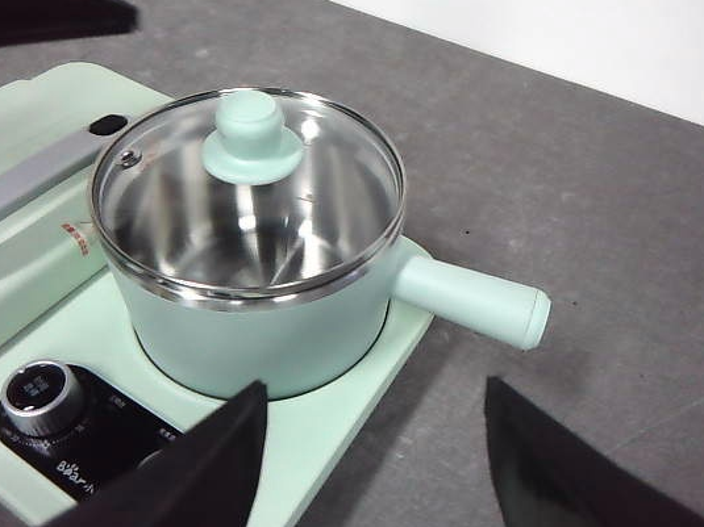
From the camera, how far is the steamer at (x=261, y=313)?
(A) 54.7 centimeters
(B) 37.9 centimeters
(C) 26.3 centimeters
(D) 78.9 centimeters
C

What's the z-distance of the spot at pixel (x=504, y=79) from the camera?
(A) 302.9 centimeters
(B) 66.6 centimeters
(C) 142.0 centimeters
B

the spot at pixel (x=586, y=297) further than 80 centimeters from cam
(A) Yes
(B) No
B

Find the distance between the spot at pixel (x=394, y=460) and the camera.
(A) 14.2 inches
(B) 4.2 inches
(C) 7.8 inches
A

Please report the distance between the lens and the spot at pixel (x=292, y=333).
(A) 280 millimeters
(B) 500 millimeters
A

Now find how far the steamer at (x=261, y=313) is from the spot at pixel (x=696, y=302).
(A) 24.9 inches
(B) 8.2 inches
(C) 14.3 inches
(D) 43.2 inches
C

